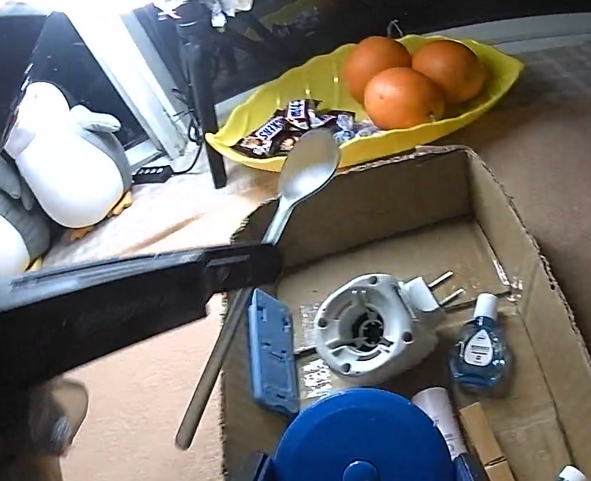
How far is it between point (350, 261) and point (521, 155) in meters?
0.178

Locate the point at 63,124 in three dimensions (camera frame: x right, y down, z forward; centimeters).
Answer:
(-27.5, -15.2, 46.4)

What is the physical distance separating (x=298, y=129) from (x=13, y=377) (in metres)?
0.370

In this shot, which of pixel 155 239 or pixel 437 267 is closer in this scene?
pixel 437 267

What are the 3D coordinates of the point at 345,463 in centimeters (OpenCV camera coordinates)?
(1.2, 5.7, 10.2)

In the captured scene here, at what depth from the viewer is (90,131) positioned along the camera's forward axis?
0.485 m

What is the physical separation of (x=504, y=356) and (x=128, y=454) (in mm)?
271

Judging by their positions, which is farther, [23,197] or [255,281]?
[23,197]

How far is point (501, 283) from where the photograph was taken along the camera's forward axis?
256 millimetres

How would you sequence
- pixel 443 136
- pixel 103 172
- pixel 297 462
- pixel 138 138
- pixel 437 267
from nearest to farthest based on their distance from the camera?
1. pixel 297 462
2. pixel 437 267
3. pixel 443 136
4. pixel 103 172
5. pixel 138 138

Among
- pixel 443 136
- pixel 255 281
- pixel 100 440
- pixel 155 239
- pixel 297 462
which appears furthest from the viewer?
pixel 155 239

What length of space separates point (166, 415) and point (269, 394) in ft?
0.351

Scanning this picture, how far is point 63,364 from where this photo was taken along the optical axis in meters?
0.088

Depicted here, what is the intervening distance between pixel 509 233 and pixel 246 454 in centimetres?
18.9

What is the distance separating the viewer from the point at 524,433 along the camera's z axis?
0.189 m

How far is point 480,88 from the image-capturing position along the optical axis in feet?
1.258

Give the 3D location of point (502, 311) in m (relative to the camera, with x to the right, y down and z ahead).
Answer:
(0.125, 0.039, 0.245)

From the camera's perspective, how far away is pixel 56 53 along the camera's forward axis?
1.593 feet

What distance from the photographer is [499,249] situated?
10.23 inches

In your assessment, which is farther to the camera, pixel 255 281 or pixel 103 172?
pixel 103 172

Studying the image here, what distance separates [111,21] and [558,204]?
49.6 cm

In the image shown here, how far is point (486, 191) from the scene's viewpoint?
0.847 feet

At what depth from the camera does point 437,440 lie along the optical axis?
0.101 metres
